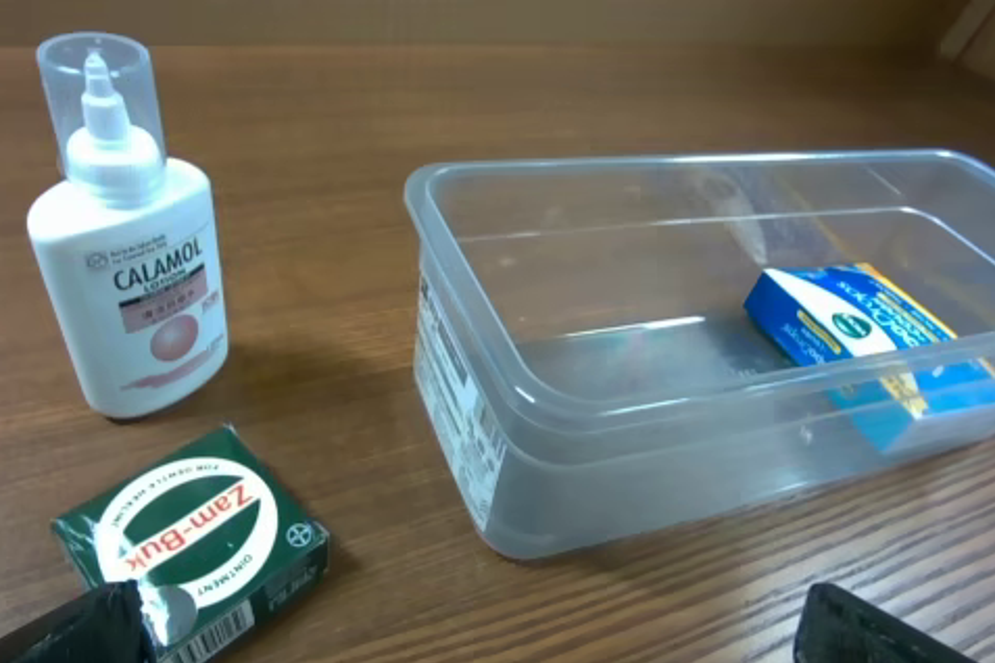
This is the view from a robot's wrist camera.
Question: Pulling the green pack to centre it in the picture: is the trailing edge its right or left side?
Answer: left

Question: Which direction, right or left, would a camera pan that heads away from the white bottle at pixel (124, 238)?
Answer: right

Question: From the camera's perspective, if the gripper moves sideways to knock the green pack aside, is the gripper side closest to the green pack its right or left?
Answer: left

Question: Measured horizontally, which side edge of the photo is a shorter distance from the white bottle at pixel (124, 238): left or right?
Answer: left

Question: Treating the picture as a map oriented with north at the top, which is further south: the green pack or the white bottle at pixel (124, 238)?
Answer: the green pack

